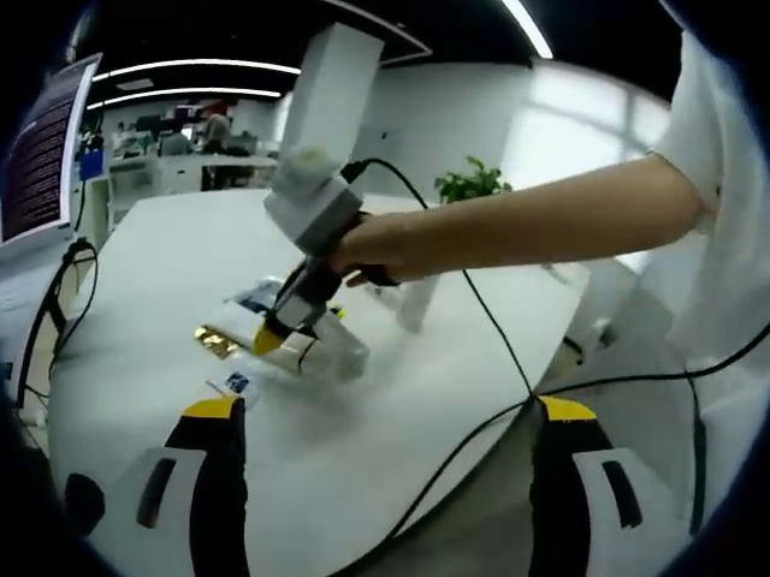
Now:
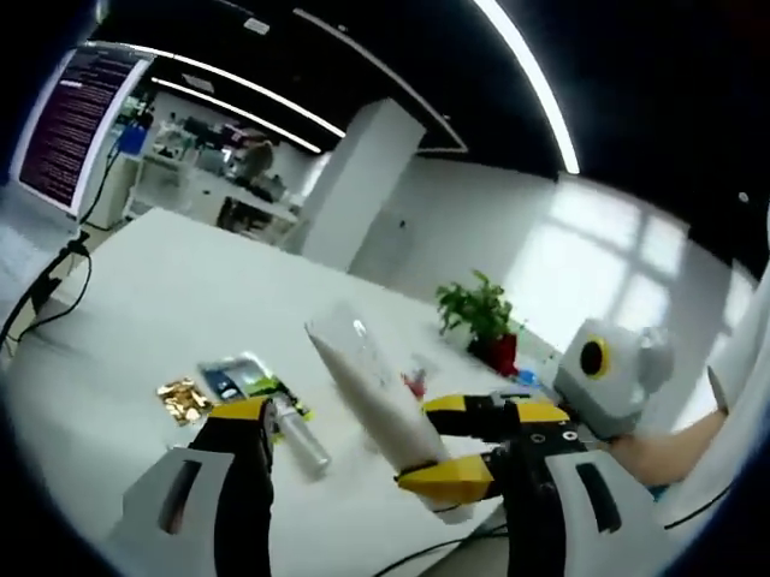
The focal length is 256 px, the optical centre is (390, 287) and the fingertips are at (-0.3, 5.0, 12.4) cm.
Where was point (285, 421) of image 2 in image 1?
[319, 322]
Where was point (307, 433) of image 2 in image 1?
[342, 330]
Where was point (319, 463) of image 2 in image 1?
[357, 355]
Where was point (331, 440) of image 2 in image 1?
[369, 332]
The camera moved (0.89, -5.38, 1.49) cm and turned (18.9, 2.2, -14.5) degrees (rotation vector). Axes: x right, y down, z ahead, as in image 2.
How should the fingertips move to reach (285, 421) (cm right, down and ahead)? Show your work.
Match in image 1: (319, 322)
Lens distortion: too large to triangulate
Estimated depth ≈ 27.2 cm
Right of the camera ≈ -13.2 cm
Down from the camera ≈ 16.9 cm
Offset = (right, down, depth) - fingertips = (-13.2, 16.9, 27.2) - (-0.3, 5.0, 12.4) = (-12.9, 11.9, 14.8) cm
Between the fingers? no
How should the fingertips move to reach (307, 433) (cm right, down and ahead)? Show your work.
Match in image 1: (342, 330)
Lens distortion: too large to triangulate
Estimated depth ≈ 27.4 cm
Right of the camera ≈ -10.5 cm
Down from the camera ≈ 18.5 cm
Offset = (right, down, depth) - fingertips = (-10.5, 18.5, 27.4) - (-0.3, 5.0, 12.4) = (-10.2, 13.5, 15.0) cm
Between the fingers? no
